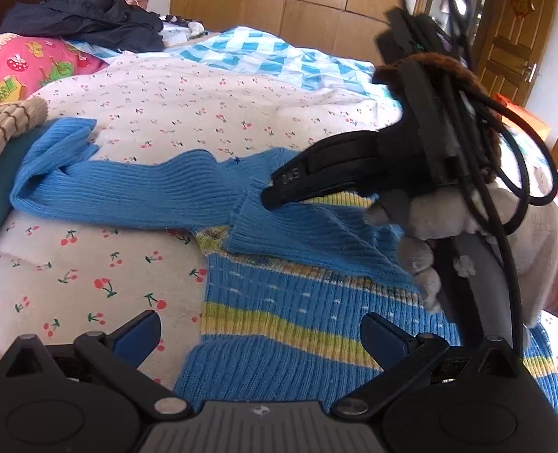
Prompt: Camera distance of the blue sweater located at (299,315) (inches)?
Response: 7.7

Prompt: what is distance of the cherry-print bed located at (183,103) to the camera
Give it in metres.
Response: 0.403

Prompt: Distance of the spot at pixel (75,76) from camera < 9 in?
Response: no

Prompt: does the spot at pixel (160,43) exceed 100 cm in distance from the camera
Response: no

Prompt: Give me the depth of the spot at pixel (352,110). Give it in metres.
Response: 0.488

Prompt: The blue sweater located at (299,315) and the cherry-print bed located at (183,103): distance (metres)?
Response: 0.346

